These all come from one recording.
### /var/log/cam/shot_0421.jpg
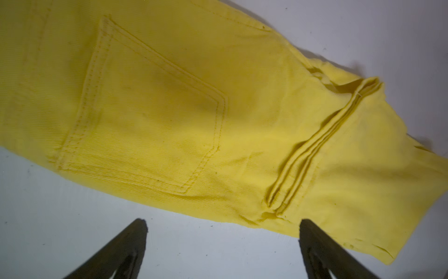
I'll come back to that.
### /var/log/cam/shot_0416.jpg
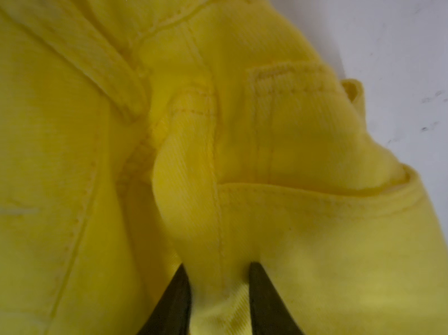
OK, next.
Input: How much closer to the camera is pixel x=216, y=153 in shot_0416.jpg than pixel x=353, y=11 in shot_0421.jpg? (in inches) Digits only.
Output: 4.4
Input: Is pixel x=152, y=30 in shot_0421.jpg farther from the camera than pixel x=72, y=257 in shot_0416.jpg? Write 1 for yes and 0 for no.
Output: 1
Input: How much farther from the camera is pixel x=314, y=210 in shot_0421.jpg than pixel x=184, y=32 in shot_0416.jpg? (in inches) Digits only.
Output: 6.6
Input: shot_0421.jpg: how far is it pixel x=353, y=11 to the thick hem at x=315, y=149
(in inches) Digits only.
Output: 6.9
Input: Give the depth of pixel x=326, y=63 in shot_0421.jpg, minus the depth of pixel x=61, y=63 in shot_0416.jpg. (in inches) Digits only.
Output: 5.4
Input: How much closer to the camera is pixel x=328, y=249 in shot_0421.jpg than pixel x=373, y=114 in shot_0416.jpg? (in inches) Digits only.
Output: 3.0
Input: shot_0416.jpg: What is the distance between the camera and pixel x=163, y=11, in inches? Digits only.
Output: 2.8
